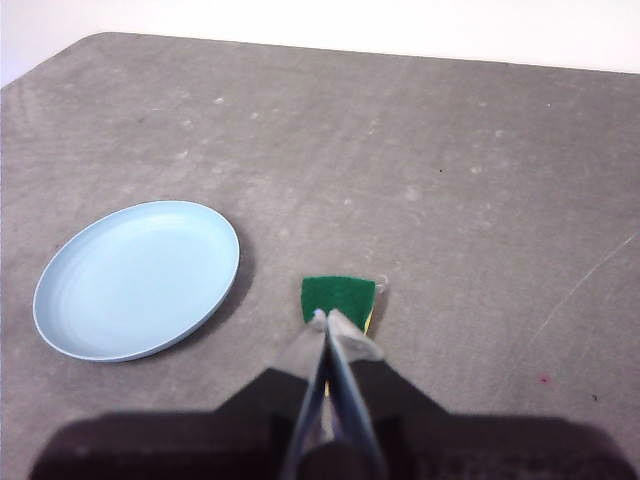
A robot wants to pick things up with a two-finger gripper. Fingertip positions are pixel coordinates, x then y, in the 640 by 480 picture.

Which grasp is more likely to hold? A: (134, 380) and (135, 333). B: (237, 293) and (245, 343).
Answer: A

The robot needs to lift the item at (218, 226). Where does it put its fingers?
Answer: [[116, 390], [123, 328]]

